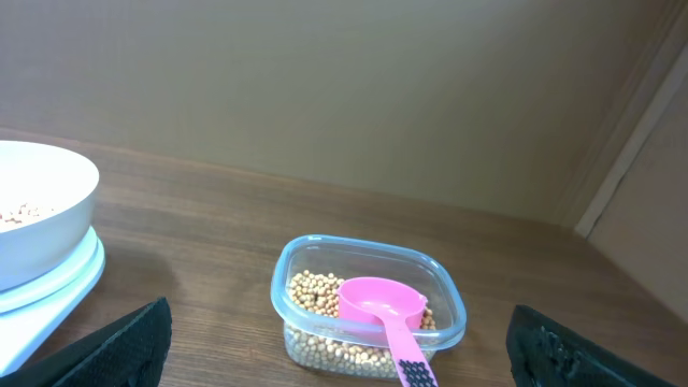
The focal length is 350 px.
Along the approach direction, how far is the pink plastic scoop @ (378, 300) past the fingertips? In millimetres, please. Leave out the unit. 182
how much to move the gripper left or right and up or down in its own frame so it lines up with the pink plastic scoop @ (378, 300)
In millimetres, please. right by 34, down by 155
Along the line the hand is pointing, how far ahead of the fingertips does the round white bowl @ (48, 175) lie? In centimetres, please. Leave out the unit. 23.5
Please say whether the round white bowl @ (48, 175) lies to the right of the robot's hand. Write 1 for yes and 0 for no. 0
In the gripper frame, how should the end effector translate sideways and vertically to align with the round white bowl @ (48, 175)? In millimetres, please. left by 282, down by 52
